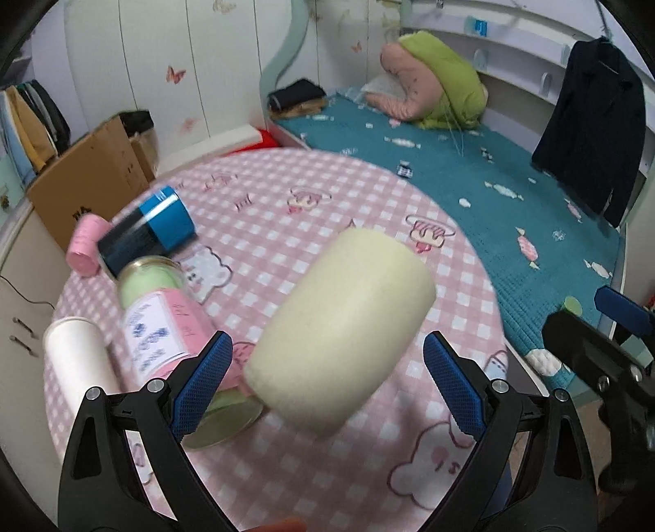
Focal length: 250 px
Operator: How far from the camera would you say point <233, 213> is?
[1] 0.28 metres [2] 0.49 metres
Robot: [1] 0.28 metres
Operator: How far from the camera would you say point <129, 368> is?
[1] 0.33 metres [2] 0.16 metres [3] 0.68 metres
Robot: [2] 0.16 metres
Operator: How far from the camera would you say point <123, 318> is?
[1] 0.23 metres [2] 0.07 metres [3] 0.42 metres [4] 0.13 metres
Robot: [4] 0.13 metres
Operator: How far from the camera would you say point <270, 430> is?
[1] 0.06 metres [2] 0.21 metres [3] 0.09 metres [4] 0.14 metres
Robot: [4] 0.14 metres
Operator: How far from the camera would you say point <446, 262> is?
[1] 0.22 metres [2] 0.44 metres [3] 0.11 metres [4] 0.06 metres
Robot: [1] 0.22 metres
